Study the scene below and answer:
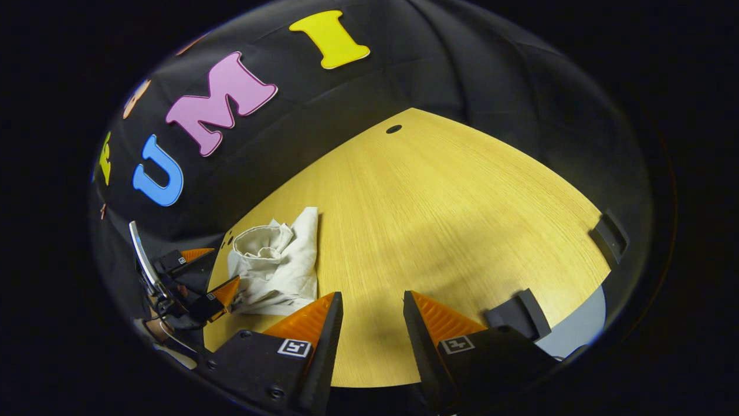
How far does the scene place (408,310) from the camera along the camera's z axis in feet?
0.369

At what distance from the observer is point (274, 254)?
316mm

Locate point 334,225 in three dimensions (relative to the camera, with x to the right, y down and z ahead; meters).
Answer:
(-0.072, 0.041, 0.380)

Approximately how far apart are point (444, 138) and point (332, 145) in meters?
0.451

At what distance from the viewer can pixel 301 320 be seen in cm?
9.4

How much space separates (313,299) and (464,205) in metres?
0.289

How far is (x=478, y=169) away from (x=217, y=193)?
3.082ft

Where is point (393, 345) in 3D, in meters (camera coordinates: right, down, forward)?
(0.028, 0.182, 0.163)

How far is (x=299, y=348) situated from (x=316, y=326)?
0.032 meters

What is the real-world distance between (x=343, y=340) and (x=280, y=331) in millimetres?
172

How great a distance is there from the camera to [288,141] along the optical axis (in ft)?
2.024

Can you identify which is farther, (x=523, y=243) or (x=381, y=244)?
(x=381, y=244)

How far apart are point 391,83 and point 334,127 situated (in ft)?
0.954

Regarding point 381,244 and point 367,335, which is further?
point 381,244

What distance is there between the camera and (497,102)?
40.8 centimetres

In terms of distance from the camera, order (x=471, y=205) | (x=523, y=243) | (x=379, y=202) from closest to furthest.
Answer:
(x=523, y=243) → (x=471, y=205) → (x=379, y=202)

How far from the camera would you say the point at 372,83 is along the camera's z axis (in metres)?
0.540

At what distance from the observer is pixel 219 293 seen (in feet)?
0.730

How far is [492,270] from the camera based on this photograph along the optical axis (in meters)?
0.167

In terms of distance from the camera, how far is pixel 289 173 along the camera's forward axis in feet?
2.347

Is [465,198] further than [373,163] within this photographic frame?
No

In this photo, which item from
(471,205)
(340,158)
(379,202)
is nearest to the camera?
(471,205)

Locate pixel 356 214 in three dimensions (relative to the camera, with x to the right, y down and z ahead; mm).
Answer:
(-26, 14, 367)
